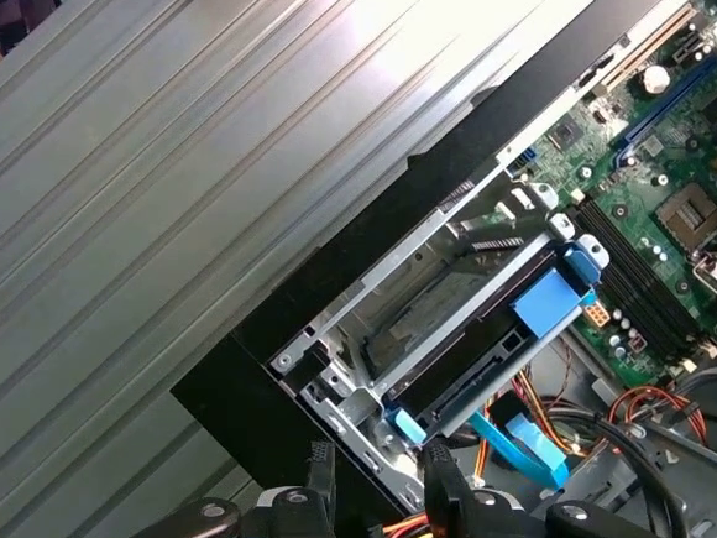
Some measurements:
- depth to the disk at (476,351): 0.221 m.
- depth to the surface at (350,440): 0.203 m.
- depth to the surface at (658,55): 0.360 m.
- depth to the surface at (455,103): 0.374 m.
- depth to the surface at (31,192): 0.354 m.
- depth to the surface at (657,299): 0.361 m.
